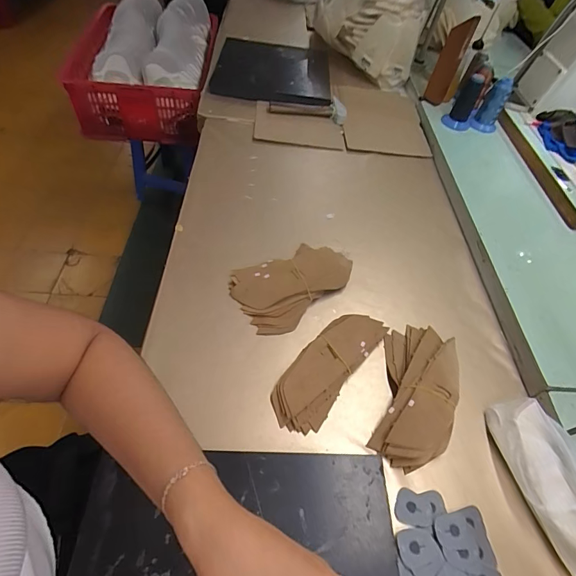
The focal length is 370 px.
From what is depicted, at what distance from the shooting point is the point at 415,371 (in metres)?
0.48

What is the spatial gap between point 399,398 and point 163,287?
0.38 m

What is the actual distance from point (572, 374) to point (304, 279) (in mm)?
390

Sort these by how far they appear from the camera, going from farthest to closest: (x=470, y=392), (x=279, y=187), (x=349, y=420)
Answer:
(x=279, y=187), (x=470, y=392), (x=349, y=420)

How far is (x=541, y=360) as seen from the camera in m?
0.52

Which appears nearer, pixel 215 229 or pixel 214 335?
pixel 214 335

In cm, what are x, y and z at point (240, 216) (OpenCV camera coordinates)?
(-8.7, -13.0, 67.7)

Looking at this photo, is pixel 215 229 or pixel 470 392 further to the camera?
pixel 215 229

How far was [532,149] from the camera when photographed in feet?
2.81

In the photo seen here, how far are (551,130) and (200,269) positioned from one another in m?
0.87

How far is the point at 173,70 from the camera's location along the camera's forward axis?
1152mm

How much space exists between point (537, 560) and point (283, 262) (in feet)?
1.51

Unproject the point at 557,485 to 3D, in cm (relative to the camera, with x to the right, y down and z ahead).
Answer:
(30.1, 22.1, 41.5)

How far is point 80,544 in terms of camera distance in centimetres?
34.1

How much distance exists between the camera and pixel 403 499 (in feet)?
1.36

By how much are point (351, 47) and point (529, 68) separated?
1.501ft

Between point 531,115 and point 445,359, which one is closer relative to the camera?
point 445,359

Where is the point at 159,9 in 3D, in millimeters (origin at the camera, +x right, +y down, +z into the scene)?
(-444, -960, 1282)

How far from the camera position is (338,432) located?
0.45 meters

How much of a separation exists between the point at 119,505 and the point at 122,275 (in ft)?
5.67

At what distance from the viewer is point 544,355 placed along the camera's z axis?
0.53m

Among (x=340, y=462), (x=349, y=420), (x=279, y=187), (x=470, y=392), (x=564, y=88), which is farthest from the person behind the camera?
(x=564, y=88)

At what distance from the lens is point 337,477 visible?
40.0 cm
